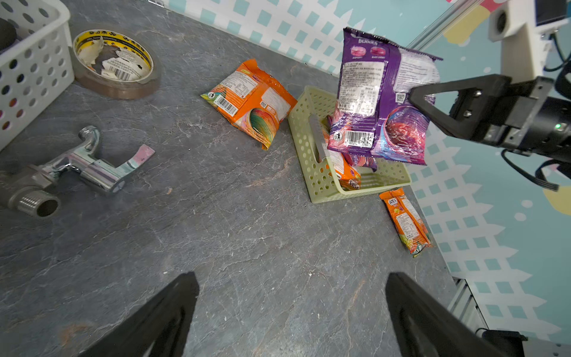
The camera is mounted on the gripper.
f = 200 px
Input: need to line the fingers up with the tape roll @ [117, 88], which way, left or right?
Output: left
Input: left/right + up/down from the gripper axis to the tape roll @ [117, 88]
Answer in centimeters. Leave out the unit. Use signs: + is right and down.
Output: -21.3, -6.4
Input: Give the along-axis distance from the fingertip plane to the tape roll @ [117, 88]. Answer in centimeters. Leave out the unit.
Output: 20.5
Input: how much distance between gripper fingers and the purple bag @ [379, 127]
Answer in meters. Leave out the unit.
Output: 0.218
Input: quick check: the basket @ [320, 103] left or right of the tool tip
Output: right
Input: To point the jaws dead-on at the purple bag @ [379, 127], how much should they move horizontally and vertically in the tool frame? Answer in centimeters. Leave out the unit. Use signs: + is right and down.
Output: 11.4, -2.3
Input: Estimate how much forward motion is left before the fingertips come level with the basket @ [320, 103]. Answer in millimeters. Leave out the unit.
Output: 399
